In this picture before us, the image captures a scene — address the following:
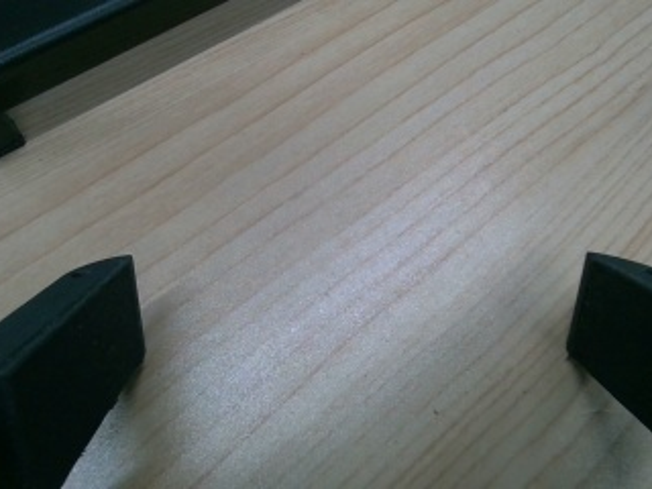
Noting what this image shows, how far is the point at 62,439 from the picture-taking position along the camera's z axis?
6.6 cm

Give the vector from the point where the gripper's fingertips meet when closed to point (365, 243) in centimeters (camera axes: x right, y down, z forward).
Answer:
(0.7, -0.8, 2.3)

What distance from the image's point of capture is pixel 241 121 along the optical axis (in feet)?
0.508

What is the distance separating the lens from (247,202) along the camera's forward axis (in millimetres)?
140

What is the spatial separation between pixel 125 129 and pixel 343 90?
7.9cm

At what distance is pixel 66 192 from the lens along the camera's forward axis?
141mm

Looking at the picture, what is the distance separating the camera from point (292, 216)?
0.452ft

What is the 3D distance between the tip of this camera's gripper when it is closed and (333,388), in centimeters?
3.1

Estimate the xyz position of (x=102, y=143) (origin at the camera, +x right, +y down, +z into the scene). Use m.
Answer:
(-0.077, -0.035, 0.150)

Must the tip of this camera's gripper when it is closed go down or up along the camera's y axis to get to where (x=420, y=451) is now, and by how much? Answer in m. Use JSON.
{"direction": "down", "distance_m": 0.044}

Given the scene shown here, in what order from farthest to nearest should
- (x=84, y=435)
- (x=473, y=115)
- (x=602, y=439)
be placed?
(x=473, y=115) → (x=602, y=439) → (x=84, y=435)

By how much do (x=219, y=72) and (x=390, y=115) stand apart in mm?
68

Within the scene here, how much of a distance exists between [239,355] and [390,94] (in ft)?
0.346

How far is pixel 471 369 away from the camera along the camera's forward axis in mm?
120

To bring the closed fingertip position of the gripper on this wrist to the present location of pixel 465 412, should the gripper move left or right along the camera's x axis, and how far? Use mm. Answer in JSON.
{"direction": "right", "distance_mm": 31}

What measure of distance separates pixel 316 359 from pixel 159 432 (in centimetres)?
4.5

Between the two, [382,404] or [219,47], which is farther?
[219,47]

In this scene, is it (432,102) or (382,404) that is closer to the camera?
(382,404)

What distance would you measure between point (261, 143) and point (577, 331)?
0.108 metres

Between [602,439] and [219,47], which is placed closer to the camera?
[602,439]

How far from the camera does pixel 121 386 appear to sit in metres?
0.084

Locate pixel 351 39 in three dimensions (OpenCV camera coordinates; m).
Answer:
(0.010, -0.082, 0.177)

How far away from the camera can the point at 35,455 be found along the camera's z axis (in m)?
0.059

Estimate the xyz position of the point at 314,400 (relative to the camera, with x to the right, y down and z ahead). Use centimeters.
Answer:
(-0.3, 4.1, 11.6)

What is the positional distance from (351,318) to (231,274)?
38 millimetres

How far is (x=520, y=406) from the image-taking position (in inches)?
4.57

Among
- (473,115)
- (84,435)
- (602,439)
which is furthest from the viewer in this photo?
(473,115)
